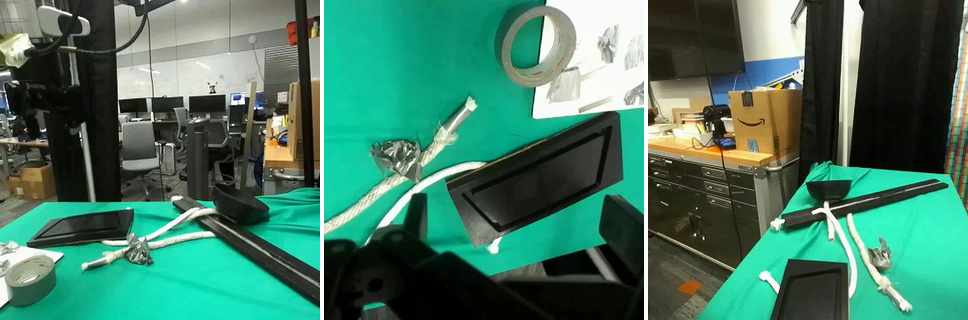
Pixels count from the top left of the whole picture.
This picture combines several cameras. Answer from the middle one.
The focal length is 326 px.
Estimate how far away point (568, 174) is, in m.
0.576
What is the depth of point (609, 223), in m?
0.152
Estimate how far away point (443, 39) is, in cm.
43.8
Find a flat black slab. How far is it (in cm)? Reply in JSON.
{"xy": [537, 182], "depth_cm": 56.8}
